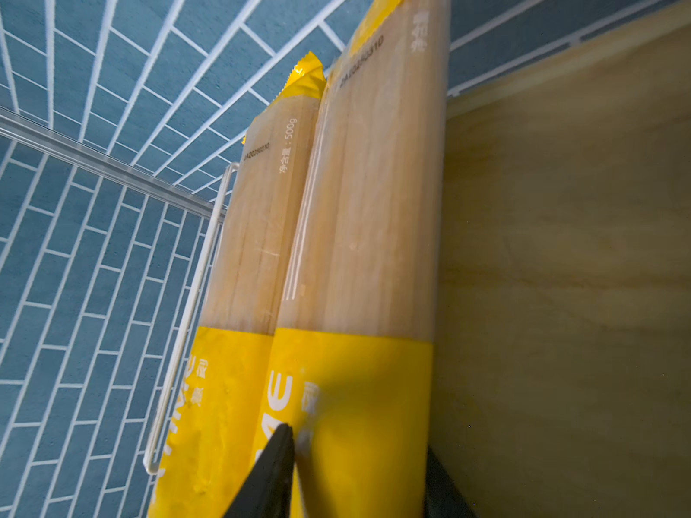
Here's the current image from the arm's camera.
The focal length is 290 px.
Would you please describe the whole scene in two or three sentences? Two tall packages with yellow and see-through wrapping stand side by side, next to a plain brown wood-like surface. Behind them are blue tiles with pale grout lines, and a thin white frame is on the left. Dark gripper tips are visible at the bottom edge.
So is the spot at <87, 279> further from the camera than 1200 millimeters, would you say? No.
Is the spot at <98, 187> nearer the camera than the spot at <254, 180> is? No.
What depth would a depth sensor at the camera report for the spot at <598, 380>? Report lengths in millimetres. Approx. 76 millimeters.
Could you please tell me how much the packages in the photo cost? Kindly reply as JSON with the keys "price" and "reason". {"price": null, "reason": "The photo shows no price, so I can't tell what the packages cost."}
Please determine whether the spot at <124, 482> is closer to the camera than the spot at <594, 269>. No.
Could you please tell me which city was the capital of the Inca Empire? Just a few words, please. Cusco, in present-day Peru
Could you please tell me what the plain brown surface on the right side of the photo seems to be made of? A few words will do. Wood, or a wood-like material
